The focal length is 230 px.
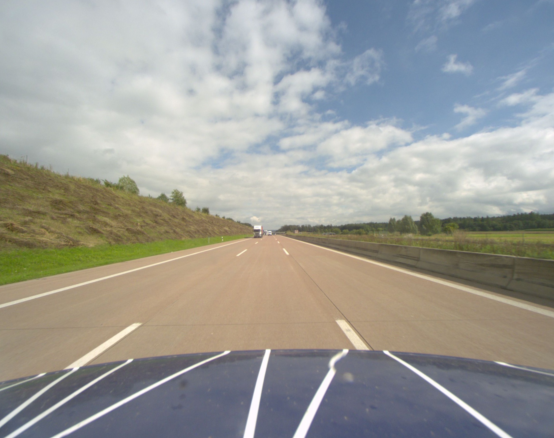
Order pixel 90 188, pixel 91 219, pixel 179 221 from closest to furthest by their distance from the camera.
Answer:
1. pixel 91 219
2. pixel 90 188
3. pixel 179 221

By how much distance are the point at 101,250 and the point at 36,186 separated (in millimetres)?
11231

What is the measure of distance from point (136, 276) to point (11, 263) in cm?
802

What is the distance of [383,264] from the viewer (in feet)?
35.8

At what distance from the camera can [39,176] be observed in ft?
78.0

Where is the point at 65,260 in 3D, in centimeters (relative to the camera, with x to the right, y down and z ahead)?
(-1328, 259, 1372)

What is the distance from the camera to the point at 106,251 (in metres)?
18.1

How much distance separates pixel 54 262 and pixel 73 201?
14068 mm

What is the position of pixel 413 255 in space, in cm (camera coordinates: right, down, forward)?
(565, 152, 966)

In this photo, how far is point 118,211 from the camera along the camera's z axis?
29106mm

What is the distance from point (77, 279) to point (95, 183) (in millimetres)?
32725

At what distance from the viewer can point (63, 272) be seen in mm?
10239

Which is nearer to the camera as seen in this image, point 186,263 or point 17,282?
point 17,282

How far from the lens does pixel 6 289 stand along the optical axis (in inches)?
284

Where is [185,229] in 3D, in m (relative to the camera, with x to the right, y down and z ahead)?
(-17.17, 2.07, 42.07)

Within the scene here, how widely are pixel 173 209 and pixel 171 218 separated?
11666 millimetres

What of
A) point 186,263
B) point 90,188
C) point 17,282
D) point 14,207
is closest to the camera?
point 17,282

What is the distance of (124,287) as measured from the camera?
7.28 meters

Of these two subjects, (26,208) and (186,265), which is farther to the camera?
(26,208)

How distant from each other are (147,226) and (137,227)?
2946 mm

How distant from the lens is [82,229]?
62.3ft

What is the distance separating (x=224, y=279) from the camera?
8.21m

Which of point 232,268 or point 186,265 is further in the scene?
point 186,265
